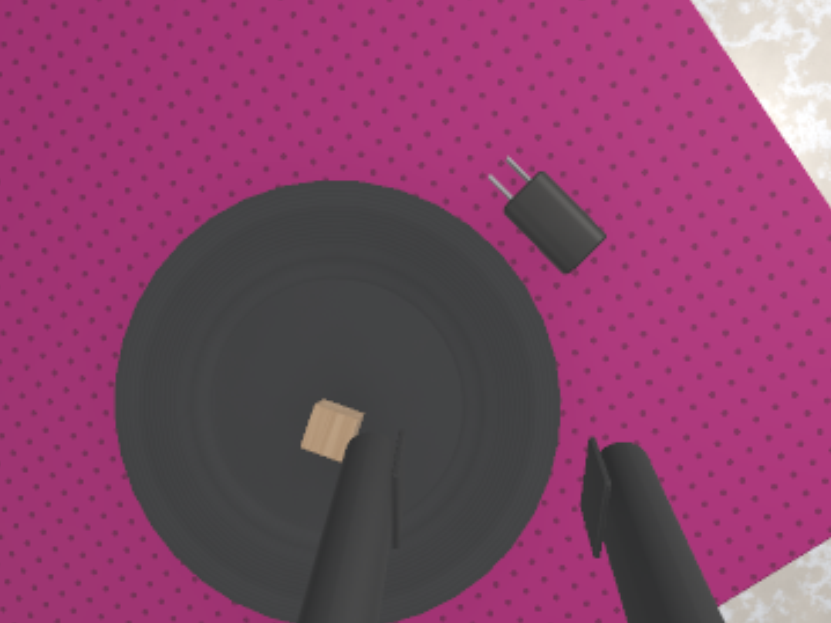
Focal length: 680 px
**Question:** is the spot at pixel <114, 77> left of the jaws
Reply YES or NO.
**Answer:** YES

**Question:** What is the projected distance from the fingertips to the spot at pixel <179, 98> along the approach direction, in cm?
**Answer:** Around 27.0 centimetres to go.

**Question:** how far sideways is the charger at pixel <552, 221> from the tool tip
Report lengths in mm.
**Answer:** 39 millimetres right, roughly.

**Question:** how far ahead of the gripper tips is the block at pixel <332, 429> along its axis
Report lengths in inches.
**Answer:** 7.1 inches more.

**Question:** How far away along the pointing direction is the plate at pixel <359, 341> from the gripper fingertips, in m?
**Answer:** Close to 0.218 metres.

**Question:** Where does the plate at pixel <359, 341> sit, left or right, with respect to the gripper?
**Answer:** Confirmed: left.

